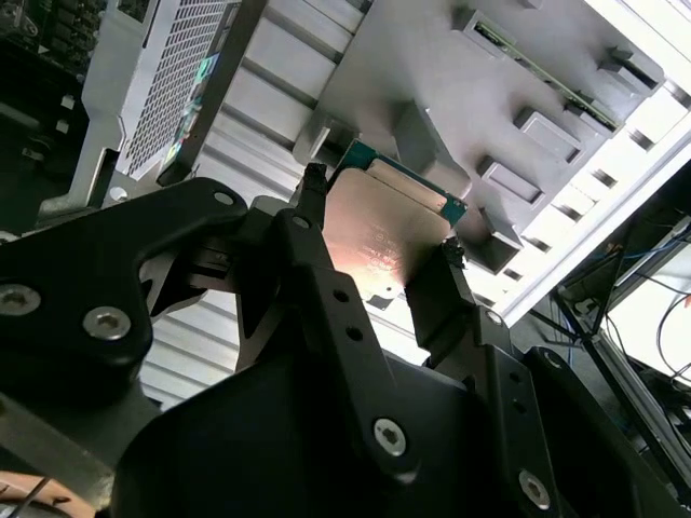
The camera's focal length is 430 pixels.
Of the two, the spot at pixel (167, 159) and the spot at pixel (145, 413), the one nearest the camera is the spot at pixel (145, 413).
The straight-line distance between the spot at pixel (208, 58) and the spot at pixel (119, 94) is 13 centimetres.
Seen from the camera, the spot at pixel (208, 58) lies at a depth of 28 centimetres.
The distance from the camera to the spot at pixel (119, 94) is 17 centimetres.
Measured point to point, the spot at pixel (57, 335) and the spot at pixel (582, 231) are 43 centimetres apart.
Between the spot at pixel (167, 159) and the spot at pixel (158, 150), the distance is 4 centimetres.
